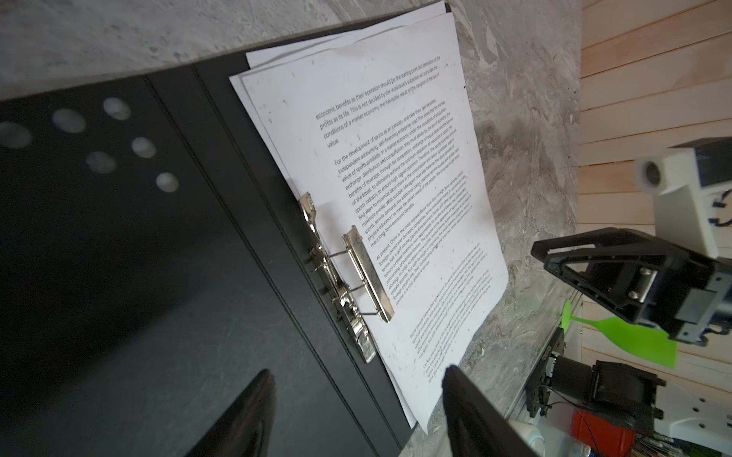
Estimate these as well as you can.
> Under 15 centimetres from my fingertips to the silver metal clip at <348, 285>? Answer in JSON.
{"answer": true}
